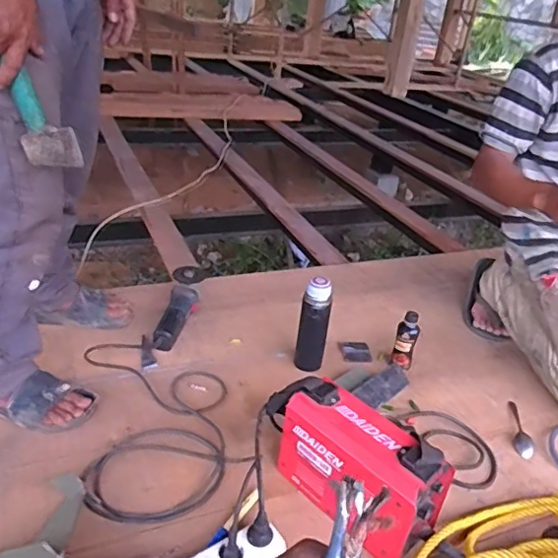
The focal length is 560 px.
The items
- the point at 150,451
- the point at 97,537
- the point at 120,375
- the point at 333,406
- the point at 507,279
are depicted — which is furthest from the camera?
the point at 507,279

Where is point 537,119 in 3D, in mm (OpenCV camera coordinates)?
(561, -345, 1210)

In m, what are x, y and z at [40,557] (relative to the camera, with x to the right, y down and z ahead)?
(-0.343, 0.401, 0.805)

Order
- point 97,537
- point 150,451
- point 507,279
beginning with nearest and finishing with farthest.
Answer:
point 97,537
point 150,451
point 507,279

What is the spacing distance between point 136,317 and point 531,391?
3.129ft

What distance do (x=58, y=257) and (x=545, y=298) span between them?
1.089 meters

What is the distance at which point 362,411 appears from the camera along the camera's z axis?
3.028 ft

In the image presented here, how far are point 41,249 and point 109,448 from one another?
0.379 meters

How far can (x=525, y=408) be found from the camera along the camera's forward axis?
1.242 meters

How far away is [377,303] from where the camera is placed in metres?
1.554

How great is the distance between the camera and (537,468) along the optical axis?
109.7 centimetres

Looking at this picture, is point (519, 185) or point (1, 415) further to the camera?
point (519, 185)

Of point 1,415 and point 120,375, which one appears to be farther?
point 120,375

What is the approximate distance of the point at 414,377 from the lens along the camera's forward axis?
1.300 m

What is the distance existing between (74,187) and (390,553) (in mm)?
869

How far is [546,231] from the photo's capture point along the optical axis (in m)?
1.296

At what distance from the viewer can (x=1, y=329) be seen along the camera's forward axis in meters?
0.997

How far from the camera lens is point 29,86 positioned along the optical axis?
78.0cm

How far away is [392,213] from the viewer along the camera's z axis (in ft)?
7.357

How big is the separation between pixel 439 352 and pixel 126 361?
76.1cm

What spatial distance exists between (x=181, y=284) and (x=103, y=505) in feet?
2.081

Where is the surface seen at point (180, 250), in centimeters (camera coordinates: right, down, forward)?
(-35.2, -10.1, 200.3)
